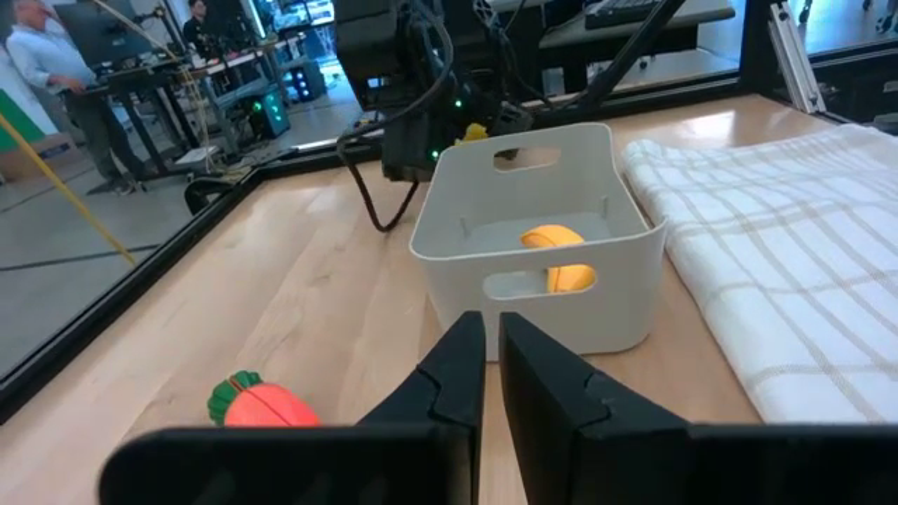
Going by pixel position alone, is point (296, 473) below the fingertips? Yes.
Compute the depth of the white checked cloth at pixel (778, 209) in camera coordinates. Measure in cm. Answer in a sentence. Looking through the camera, the white checked cloth at pixel (778, 209) is about 32.1 cm away.
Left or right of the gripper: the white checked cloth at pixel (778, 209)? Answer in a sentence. With the gripper as reference, the white checked cloth at pixel (778, 209) sits to the right.
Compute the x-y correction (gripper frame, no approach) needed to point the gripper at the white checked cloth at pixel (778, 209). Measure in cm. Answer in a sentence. Aligning the claw with the white checked cloth at pixel (778, 209) in the gripper frame takes 22.1 cm to the right and 2.3 cm down.
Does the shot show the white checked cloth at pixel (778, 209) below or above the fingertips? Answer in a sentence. The white checked cloth at pixel (778, 209) appears above the fingertips in the shot.
